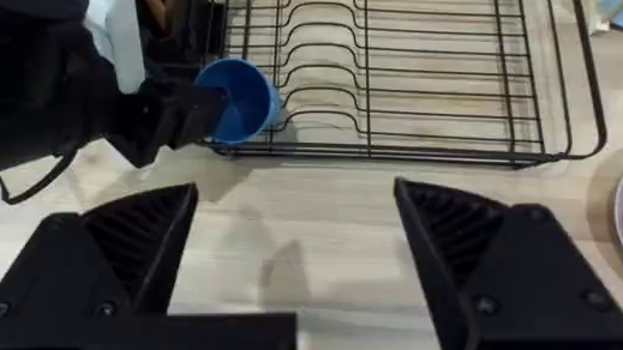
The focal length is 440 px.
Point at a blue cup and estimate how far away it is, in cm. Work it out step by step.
Location: (232, 74)
Edge pixels: (227, 58), (251, 136)
Size in pixels = √((251 − 227)² + (136 − 58)²) = 82 px
Physical size ≈ 7.7 cm
Depth = focal length × physical size / size in pixels = 440 × 7.7 / 82 = 41.3 cm
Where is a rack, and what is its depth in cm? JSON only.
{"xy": [402, 47], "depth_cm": 53.5}
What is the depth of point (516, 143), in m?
0.493
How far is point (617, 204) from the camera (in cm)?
44.9
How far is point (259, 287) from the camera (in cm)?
45.1
